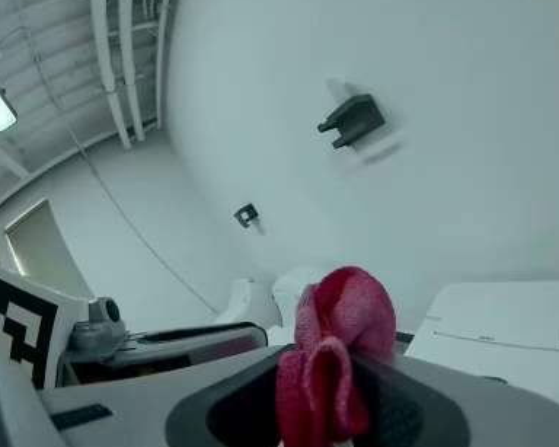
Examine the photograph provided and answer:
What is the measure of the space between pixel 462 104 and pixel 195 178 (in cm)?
238.6

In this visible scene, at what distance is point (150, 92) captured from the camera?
7.335ft

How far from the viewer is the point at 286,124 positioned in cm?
89.9

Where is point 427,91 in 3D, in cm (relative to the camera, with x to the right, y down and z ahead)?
(34.4, -33.8, 42.6)

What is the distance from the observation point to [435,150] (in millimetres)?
480

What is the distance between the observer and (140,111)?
2.304 metres

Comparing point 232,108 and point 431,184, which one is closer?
point 431,184

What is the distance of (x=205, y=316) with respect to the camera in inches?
92.68

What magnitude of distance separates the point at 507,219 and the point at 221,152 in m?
1.575

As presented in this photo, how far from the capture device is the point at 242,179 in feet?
4.861

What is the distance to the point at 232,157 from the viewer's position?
1.441 meters

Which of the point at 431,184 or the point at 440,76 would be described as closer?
the point at 440,76

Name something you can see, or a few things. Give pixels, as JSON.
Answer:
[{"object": "pink cloth", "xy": [329, 376]}]

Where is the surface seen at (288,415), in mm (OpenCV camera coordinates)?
(1, 74, 68)

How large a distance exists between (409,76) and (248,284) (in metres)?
1.773

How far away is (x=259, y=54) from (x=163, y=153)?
6.891 feet

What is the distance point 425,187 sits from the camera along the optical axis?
0.551m

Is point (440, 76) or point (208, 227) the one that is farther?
point (208, 227)
